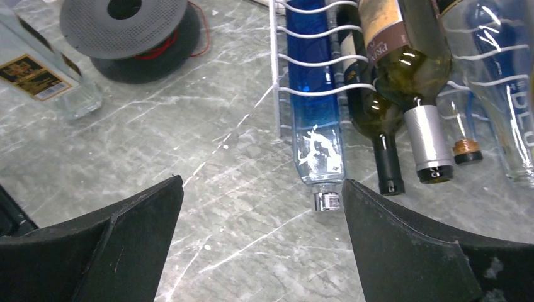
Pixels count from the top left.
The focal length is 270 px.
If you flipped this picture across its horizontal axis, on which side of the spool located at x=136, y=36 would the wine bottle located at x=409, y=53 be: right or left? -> right
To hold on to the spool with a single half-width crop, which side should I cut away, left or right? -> right
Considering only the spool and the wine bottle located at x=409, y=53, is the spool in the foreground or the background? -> the background
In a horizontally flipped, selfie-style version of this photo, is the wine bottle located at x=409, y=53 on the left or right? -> left
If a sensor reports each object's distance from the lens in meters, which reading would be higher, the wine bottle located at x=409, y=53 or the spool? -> the spool
